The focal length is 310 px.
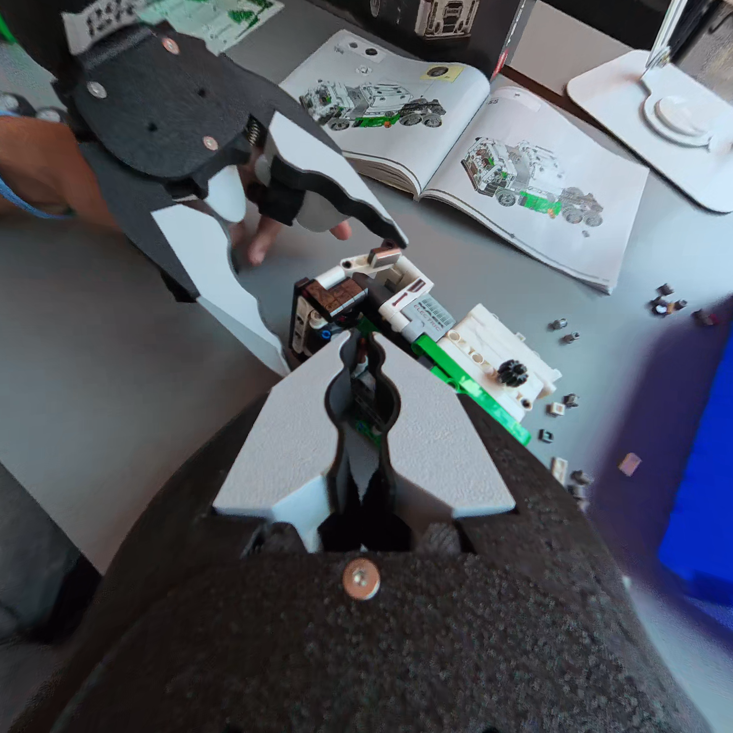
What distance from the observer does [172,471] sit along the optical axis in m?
0.197

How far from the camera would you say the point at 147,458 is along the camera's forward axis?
199mm

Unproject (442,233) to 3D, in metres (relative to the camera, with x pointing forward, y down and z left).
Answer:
(0.277, -0.120, -0.069)

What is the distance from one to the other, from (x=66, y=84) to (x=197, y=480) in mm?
174

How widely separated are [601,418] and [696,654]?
0.467ft

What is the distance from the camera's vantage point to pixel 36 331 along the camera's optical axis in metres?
0.220

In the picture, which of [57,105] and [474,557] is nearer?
[474,557]

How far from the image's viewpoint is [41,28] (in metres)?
0.110

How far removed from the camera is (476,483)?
0.069 metres

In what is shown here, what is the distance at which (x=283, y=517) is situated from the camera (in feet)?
0.208

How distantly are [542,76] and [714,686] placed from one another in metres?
0.559

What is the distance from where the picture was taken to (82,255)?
0.796ft

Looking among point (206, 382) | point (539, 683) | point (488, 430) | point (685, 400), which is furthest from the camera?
point (685, 400)

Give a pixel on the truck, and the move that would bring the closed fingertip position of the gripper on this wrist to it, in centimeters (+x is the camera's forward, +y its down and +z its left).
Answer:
(420, 313), offset (0.2, -1.1, -2.8)

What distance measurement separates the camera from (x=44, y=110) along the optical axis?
0.894ft

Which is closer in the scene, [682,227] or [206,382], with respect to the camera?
[206,382]

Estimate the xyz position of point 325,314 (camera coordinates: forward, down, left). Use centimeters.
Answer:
(14.9, -2.5, 2.0)

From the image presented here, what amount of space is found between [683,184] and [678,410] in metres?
0.247
